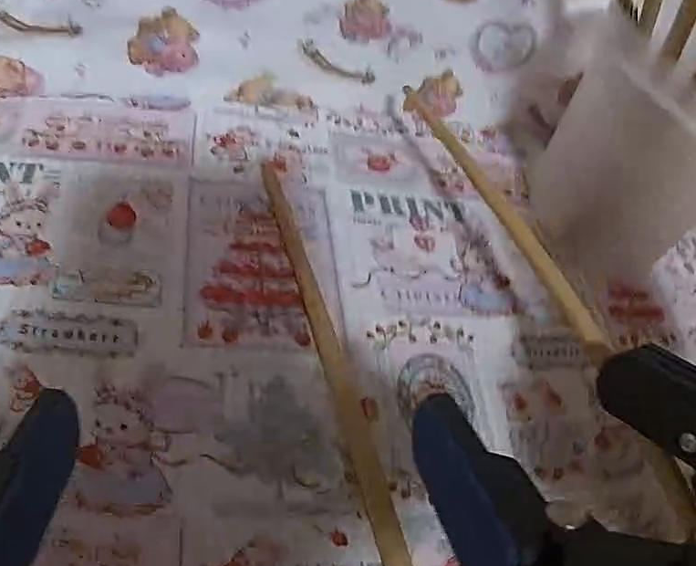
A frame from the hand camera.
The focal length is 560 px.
**Give a pixel on a pink cartoon-print cloth, and its distance along the optical axis in mm.**
x=98, y=26, 191 mm

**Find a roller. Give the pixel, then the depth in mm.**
I can't find the roller in this picture.

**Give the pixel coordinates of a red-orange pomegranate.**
I'd need a view that shows the red-orange pomegranate, and this one doesn't.

**Which is closest to the camera between the loose chopstick located at x=357, y=445 and pixel x=469, y=319?**
The loose chopstick located at x=357, y=445 is nearer the lens.

**What distance separates pixel x=112, y=160 from the camera?**
The camera is 200 mm from pixel x=112, y=160.

